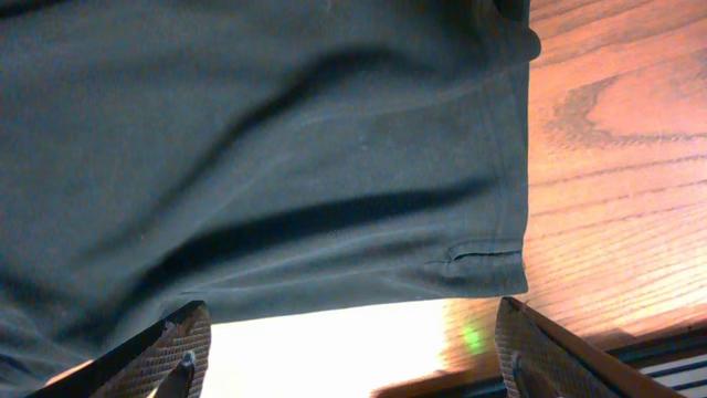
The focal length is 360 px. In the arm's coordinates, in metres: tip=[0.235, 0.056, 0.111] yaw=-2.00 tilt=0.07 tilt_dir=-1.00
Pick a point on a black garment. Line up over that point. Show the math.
Black garment: pixel (263, 149)
Going straight down, the gripper lands at: (343, 180)
Error right in the picture ~ -0.045 m
Error up in the picture ~ 0.019 m
Picture right, in the arm's axes = (cos(yaw), sin(yaw)) = (cos(-2.00), sin(-2.00)) = (-0.416, -0.909)
Picture up, in the arm's axes = (-sin(yaw), cos(yaw)) = (0.909, -0.416)
Move = error right * picture right + error up * picture up = -0.045 * (-0.416, -0.909) + 0.019 * (0.909, -0.416) = (0.036, 0.033) m
Target = tip + move = (0.235, 0.056) + (0.036, 0.033) = (0.271, 0.089) m
Length of the move = sqrt(0.036**2 + 0.033**2) = 0.049 m
Lined up before moving (within 0.02 m)? 0.049 >= 0.02, so no
